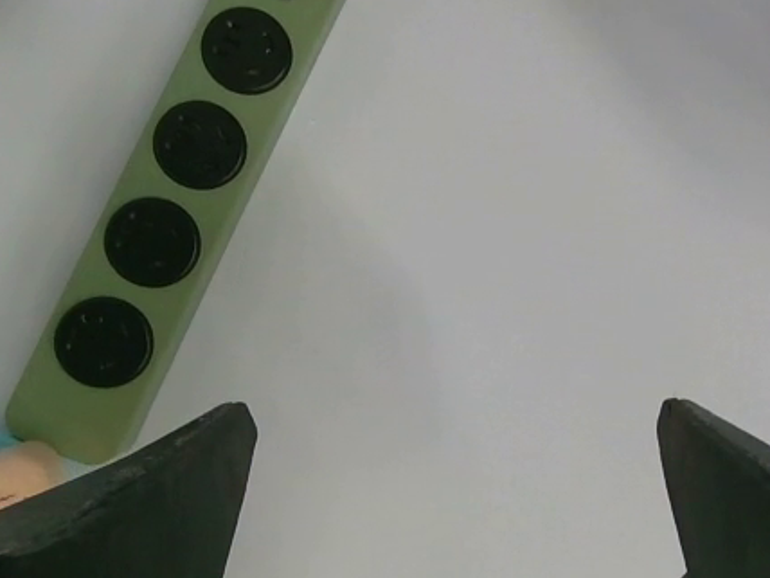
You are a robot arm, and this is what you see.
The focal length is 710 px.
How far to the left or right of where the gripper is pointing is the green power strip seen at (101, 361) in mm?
145 left
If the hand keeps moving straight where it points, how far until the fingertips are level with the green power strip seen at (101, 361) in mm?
93
